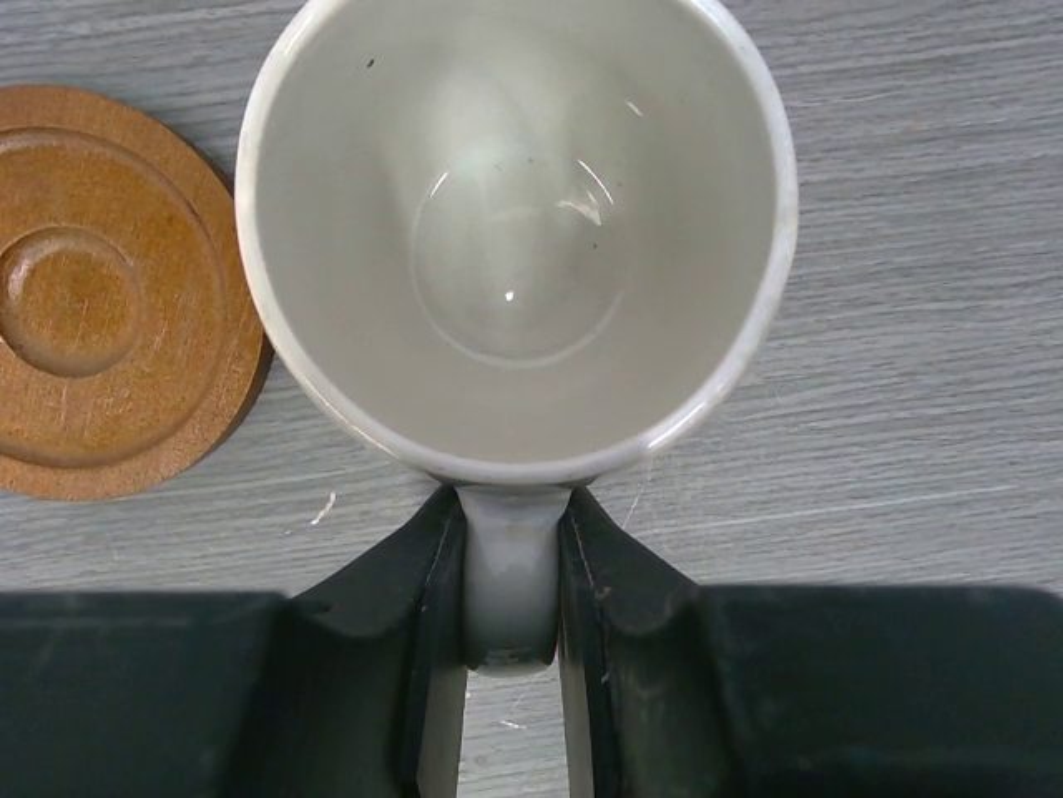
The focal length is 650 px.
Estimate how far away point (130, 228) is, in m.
0.172
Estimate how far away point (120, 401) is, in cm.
17.8
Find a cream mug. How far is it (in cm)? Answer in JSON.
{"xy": [519, 208], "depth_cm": 15.3}
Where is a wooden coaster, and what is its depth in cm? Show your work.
Pixel: (135, 353)
Opposite edges: (134, 110), (134, 491)
Apparent size = 491 - 110 = 381 px
Actual size ≈ 10.0 cm
Depth = focal length · actual size / apparent size = 650 · 10.0 / 381 = 17.1 cm
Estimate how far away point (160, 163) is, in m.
0.168
